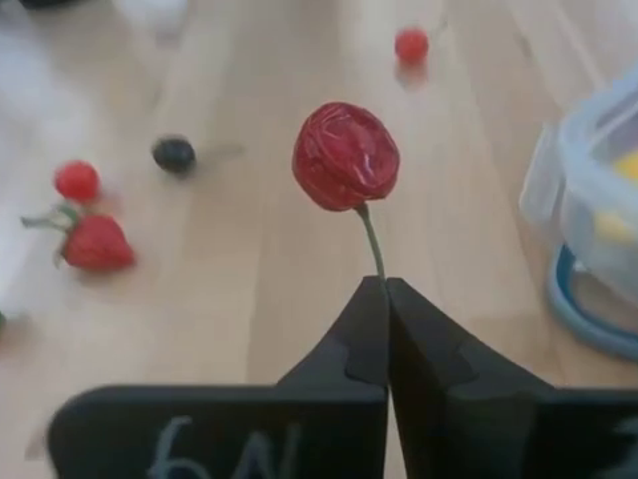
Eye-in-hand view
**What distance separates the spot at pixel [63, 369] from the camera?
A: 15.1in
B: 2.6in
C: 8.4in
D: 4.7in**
C

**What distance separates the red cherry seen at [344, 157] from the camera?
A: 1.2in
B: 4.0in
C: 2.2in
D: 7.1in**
B

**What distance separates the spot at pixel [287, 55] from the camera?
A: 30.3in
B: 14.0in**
B

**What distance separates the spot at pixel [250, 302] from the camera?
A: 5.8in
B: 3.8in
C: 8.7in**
C

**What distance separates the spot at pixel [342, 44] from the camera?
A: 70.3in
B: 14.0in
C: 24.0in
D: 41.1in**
B

